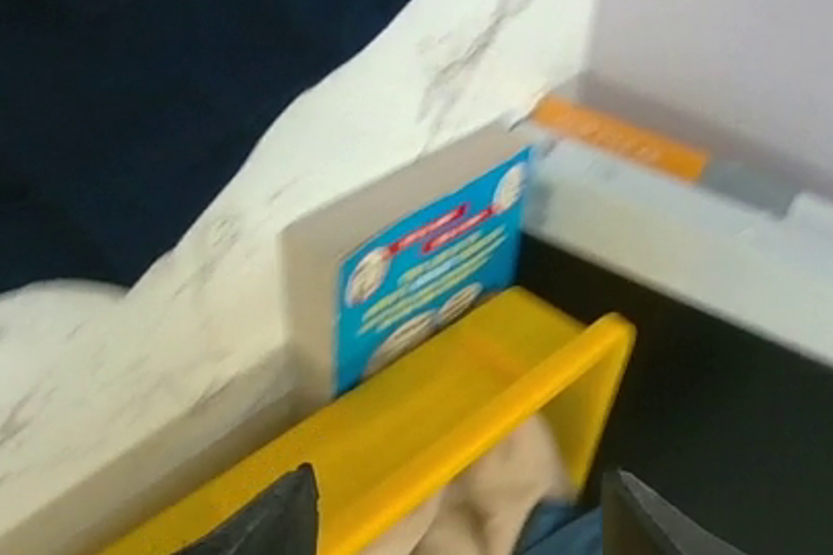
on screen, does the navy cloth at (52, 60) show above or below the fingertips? Above
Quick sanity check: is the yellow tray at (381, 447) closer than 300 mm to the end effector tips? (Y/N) Y
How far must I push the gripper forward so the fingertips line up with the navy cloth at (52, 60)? 10.1 cm
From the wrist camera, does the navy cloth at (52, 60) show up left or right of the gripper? Left
